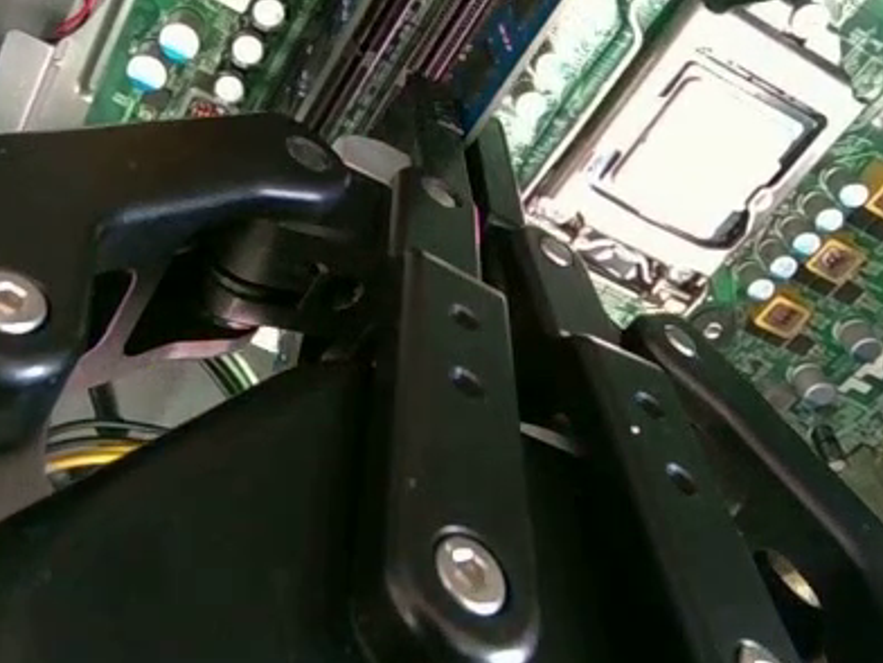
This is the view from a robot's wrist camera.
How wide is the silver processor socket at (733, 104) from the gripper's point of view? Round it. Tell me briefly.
Edge to edge, the silver processor socket at (733, 104) spans 6 centimeters.
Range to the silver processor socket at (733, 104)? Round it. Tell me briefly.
The distance from the camera to the silver processor socket at (733, 104) is 18 centimeters.
